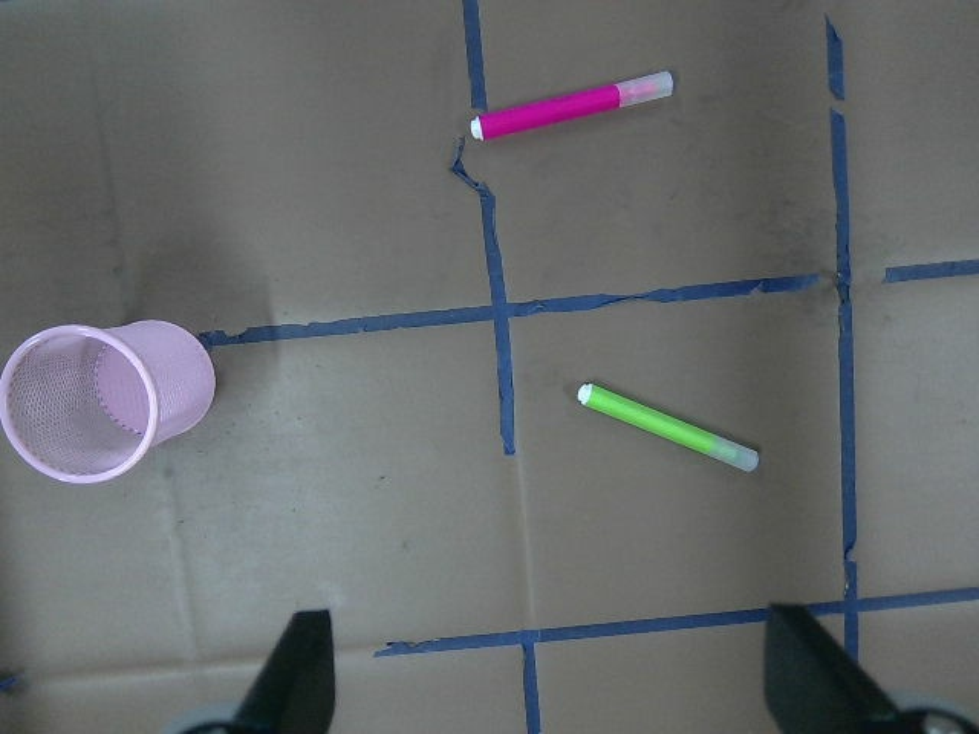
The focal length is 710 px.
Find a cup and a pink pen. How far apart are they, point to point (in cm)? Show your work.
Cup: pixel (100, 401), depth: about 48.0 cm
Pink pen: pixel (571, 106), depth: about 46.2 cm
Offset across the image: about 37.3 cm
Depth offset = 48.0 - 46.2 = 1.8 cm
Distance = sqrt(offset across the image^2 + depth offset^2) = sqrt(37.3^2 + 1.8^2) = 37.3 cm
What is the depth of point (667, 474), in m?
0.505
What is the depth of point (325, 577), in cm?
51.2
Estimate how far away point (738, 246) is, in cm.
48.6
